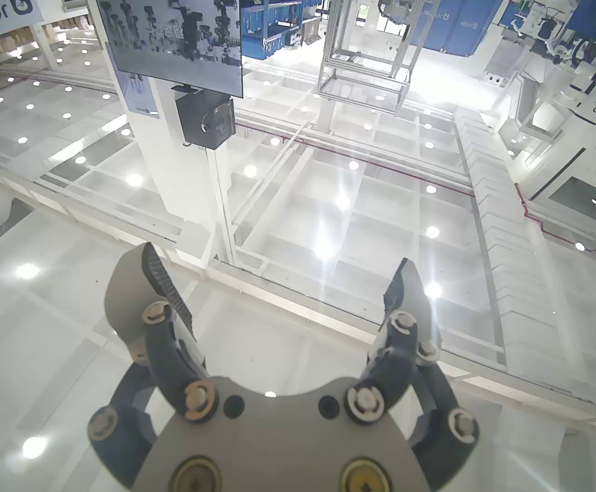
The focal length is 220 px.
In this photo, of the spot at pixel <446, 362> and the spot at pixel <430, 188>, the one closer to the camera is the spot at pixel <446, 362>.
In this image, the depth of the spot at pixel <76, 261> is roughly 3.23 metres.
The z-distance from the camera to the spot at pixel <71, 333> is 2.64 metres.
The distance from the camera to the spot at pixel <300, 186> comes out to 4.27 metres.
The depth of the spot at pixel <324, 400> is 0.06 metres.
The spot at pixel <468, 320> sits 2.94 metres from the camera.
